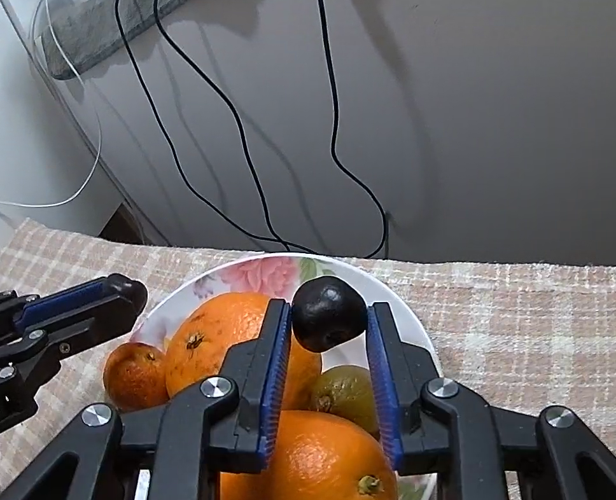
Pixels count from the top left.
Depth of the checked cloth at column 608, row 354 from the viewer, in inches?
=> 5.9 in
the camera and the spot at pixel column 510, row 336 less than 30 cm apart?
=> yes
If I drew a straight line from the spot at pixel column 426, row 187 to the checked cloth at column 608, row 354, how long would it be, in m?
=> 0.284 m
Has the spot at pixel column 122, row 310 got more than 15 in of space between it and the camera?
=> no
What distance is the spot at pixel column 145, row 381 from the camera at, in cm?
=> 17.0 cm
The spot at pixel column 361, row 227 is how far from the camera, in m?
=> 0.494 m
